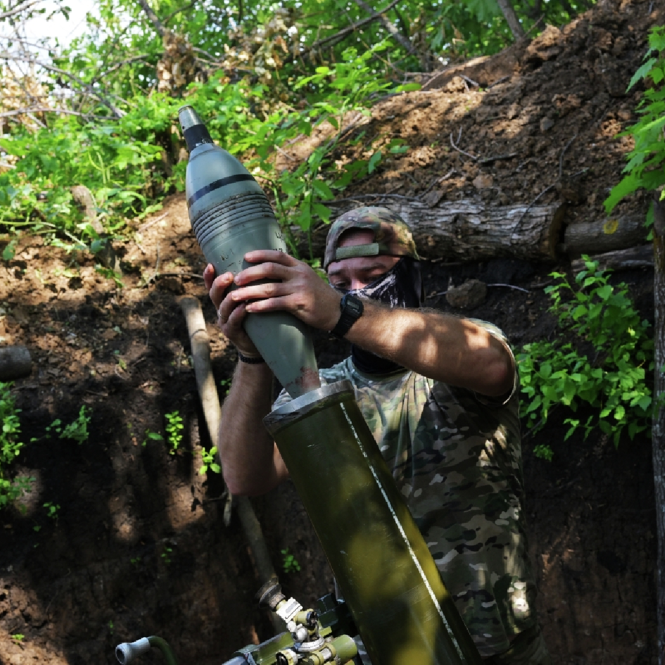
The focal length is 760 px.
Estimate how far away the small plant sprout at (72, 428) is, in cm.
483.2
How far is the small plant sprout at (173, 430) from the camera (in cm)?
522.7
